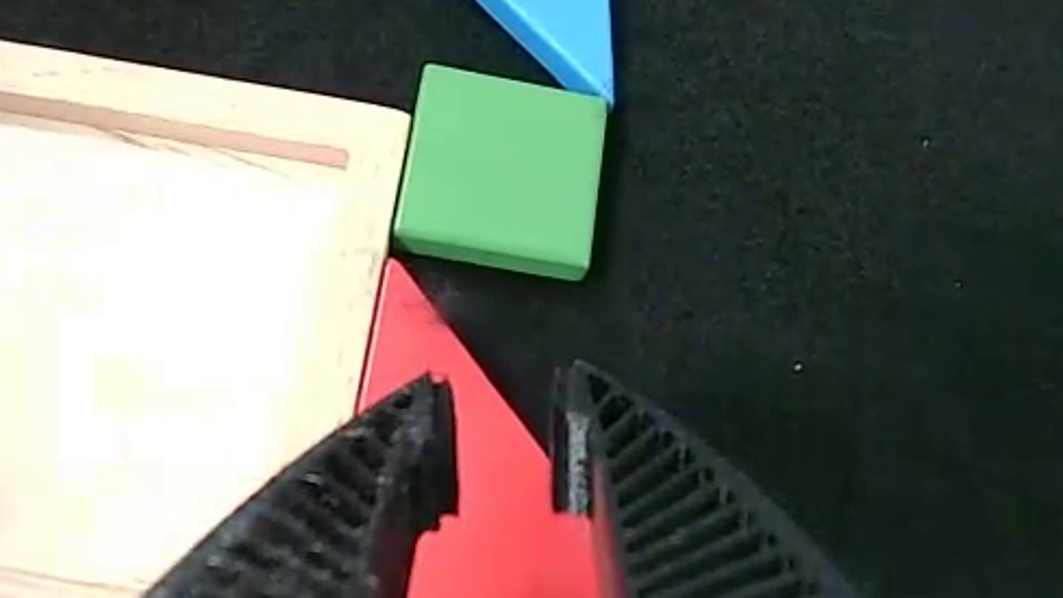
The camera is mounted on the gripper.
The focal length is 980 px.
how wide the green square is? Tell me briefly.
Maybe 0.035 m.
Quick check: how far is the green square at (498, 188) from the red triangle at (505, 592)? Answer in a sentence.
I'd say 0.069 m.
